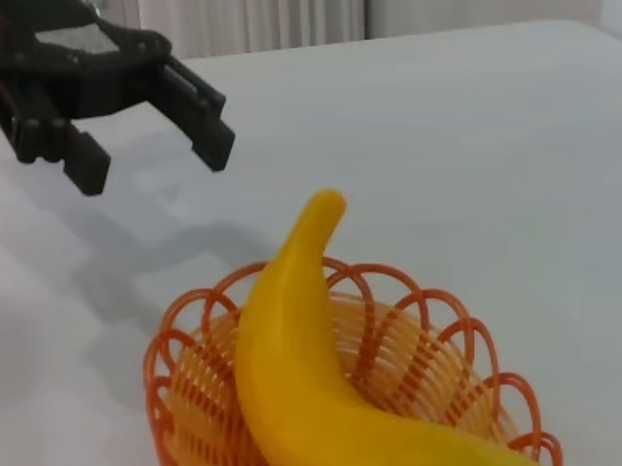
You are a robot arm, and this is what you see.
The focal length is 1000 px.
- How far is the spot at pixel column 576, row 53 from me, looking through this camera? (Unit: cm)
= 80.9
- How far is the spot at pixel column 528, row 249 from me, looking through this camera? (Unit: cm)
= 51.2
- How far is the spot at pixel column 85, row 166 from me, looking through this camera? (Unit: cm)
= 38.5
- How far is the spot at pixel column 213, row 410 from me, looking through this camera? (Unit: cm)
= 36.7
- How far is the spot at pixel column 48, row 319 from me, looking through this camera? (Unit: cm)
= 46.9
- How far is the spot at pixel column 612, row 234 from me, looking through this camera? (Unit: cm)
= 52.4
- How much distance separates the camera from the spot at pixel column 203, row 188? (Unit: cm)
= 59.6
